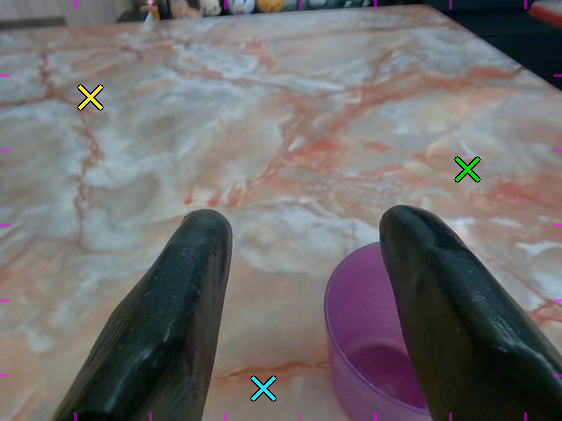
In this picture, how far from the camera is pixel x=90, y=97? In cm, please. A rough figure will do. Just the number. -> 47
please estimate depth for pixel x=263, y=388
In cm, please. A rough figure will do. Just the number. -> 20
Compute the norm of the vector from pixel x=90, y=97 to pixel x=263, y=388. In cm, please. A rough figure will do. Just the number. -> 45
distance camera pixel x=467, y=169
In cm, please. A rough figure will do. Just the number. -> 33
